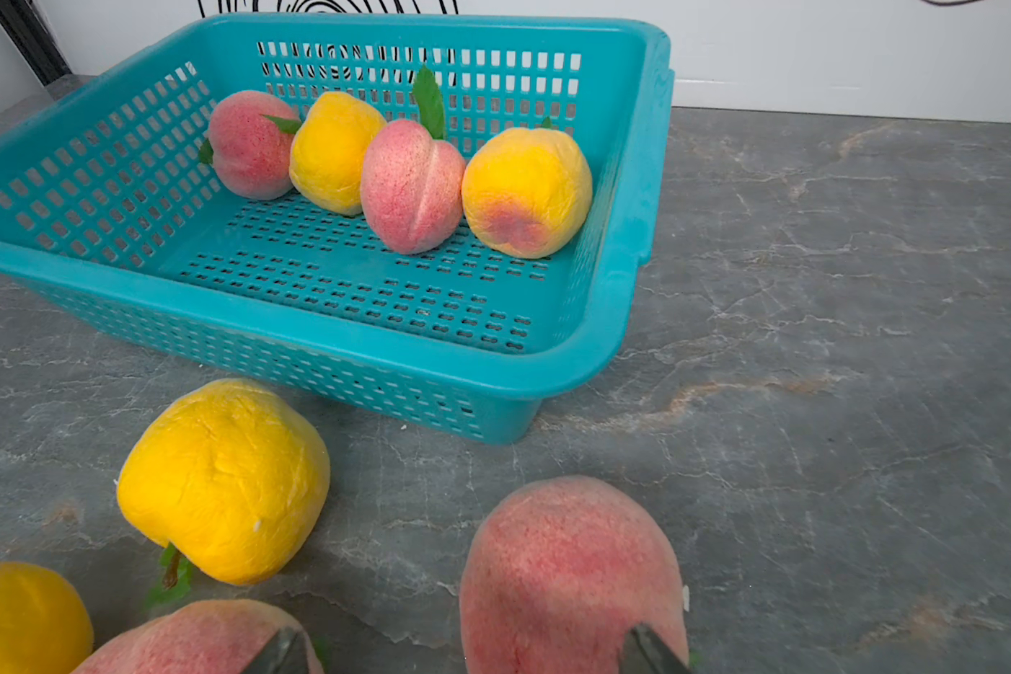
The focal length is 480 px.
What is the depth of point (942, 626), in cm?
18.0
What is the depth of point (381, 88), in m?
0.362
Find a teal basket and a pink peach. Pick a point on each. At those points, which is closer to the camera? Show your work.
Teal basket: at (153, 243), depth ≈ 34.7 cm
Pink peach: at (413, 165), depth ≈ 28.3 cm
Compare the depths: 28.3 < 34.7
Closer to the camera: pink peach
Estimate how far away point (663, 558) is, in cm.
14.9
